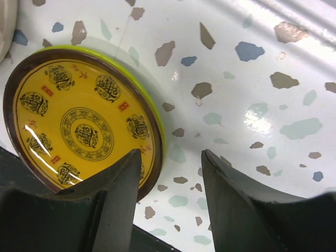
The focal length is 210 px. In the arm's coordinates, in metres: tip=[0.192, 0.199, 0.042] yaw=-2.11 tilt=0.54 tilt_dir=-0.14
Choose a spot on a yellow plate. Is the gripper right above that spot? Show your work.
Yellow plate: at (79, 128)
Where the gripper would land: (179, 135)
Gap right in the image ≈ -0.092 m
Gap up in the image ≈ 0.002 m
Image right, in the arm's axes = (cos(yaw), sin(yaw)) = (cos(-2.11), sin(-2.11)) = (-0.513, -0.858)
Image up, in the arm's axes = (-sin(yaw), cos(yaw)) = (0.858, -0.513)
Move = gap right × image right + gap up × image up = -0.092 × (-0.513, -0.858) + 0.002 × (0.858, -0.513) = (0.049, 0.078) m
New position = tip + move = (0.192, 0.199) + (0.049, 0.078) = (0.241, 0.277) m
Length of the move = √(0.049² + 0.078²) = 0.092 m
Lined up (within 0.02 m)? 0.092 ≥ 0.02, so no
